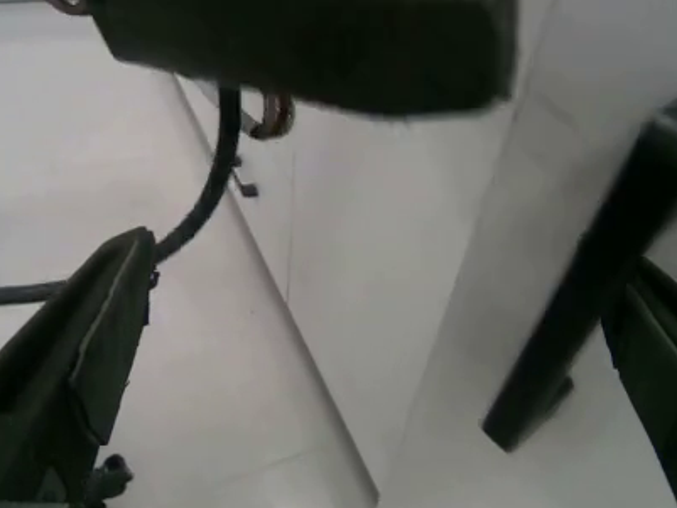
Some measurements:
Please report the distance between the lens and the spot at pixel (485,194). [inches] Answer in a sentence.
=> The spot at pixel (485,194) appears at a camera distance of 11.9 inches.
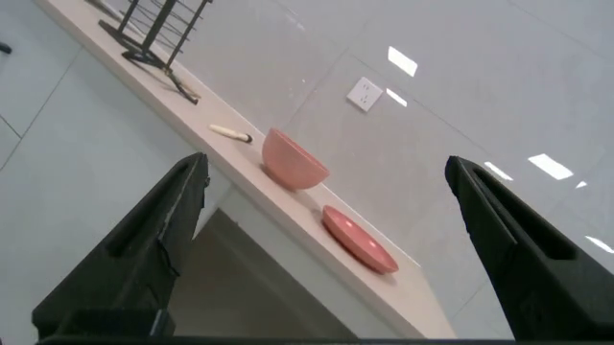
Please report the distance between the lens and the spot at pixel (328,125). [inches] Answer in a sentence.
=> The spot at pixel (328,125) appears at a camera distance of 40.7 inches.
